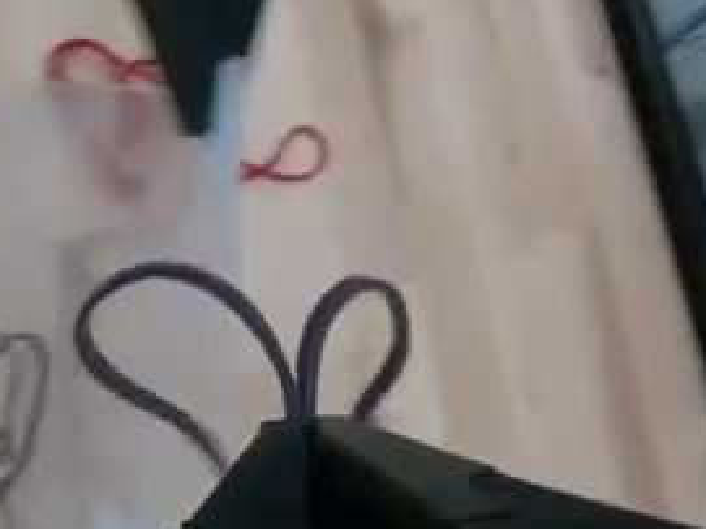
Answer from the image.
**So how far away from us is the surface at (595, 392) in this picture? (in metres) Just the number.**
0.458

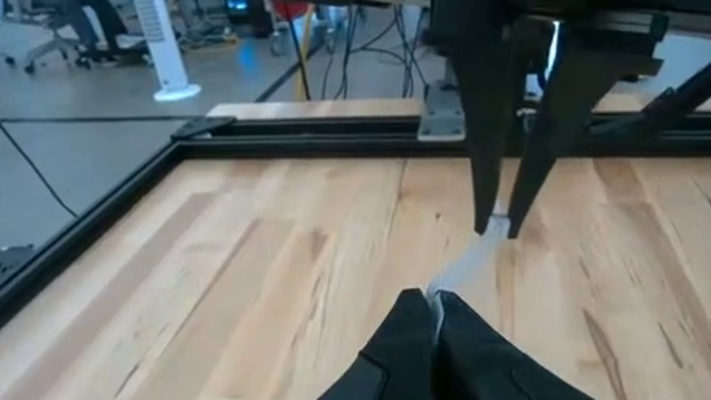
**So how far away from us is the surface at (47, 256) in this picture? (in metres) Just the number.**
0.431

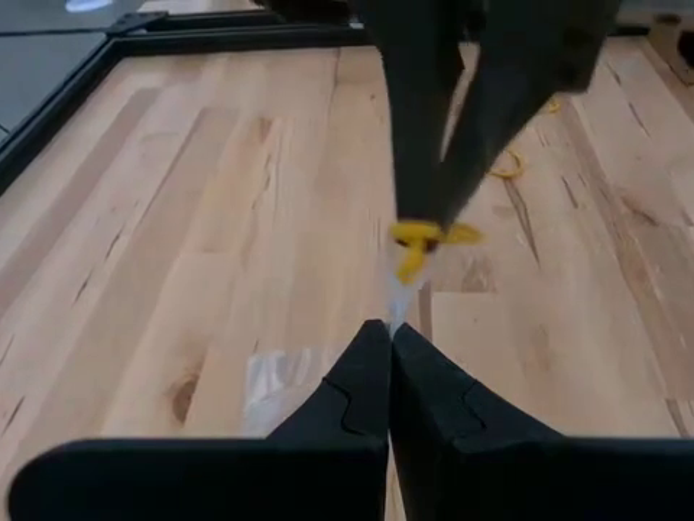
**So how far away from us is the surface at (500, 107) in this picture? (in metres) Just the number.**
0.129

